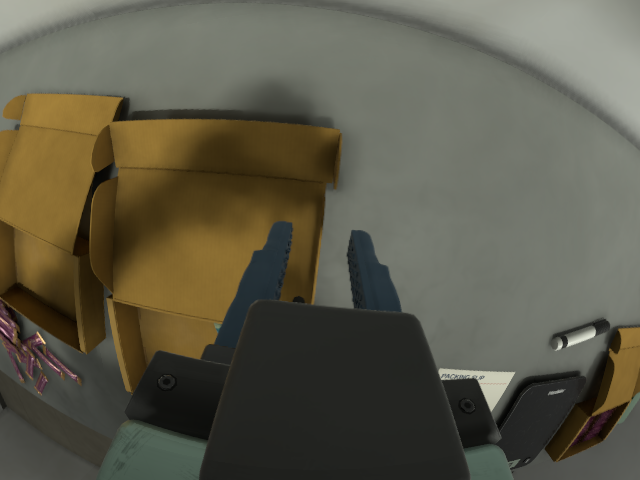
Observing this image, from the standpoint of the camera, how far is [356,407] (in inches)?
1.26

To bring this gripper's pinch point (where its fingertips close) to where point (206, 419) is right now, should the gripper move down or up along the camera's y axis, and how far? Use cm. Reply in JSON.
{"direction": "down", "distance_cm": 3.5}

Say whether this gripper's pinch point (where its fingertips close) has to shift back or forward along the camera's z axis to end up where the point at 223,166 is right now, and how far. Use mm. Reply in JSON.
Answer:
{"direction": "forward", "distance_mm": 49}

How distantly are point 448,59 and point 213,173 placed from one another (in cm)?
24.3

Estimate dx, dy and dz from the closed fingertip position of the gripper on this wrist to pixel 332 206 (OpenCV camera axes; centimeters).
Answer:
(1.1, -2.9, 8.8)

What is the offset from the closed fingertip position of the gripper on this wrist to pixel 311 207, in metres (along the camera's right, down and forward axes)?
(-0.007, -0.024, 0.055)

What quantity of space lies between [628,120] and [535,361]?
0.362 metres

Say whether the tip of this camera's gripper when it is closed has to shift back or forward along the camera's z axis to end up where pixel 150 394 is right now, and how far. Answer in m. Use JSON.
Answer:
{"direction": "back", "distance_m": 0.121}

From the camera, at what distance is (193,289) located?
8.93 inches

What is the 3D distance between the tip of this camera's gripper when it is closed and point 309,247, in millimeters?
59

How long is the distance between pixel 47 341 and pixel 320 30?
550mm

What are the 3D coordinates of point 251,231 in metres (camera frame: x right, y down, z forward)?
(-0.053, -0.007, 0.224)

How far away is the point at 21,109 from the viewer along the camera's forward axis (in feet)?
0.699

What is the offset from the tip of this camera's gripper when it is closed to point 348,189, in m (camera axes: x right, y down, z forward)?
(0.025, -0.044, 0.085)

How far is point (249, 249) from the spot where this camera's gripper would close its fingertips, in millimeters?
80

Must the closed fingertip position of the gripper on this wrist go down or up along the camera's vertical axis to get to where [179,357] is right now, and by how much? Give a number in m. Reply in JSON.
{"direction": "down", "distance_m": 0.028}

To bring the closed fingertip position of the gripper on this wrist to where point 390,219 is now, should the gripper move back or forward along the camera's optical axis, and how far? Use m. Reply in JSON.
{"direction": "forward", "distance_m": 0.091}

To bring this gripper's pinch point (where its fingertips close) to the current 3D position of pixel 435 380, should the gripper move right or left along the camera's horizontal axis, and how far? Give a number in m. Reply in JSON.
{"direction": "right", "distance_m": 0.016}

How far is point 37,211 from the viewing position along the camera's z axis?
0.215m

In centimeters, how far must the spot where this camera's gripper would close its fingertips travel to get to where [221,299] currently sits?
11.2
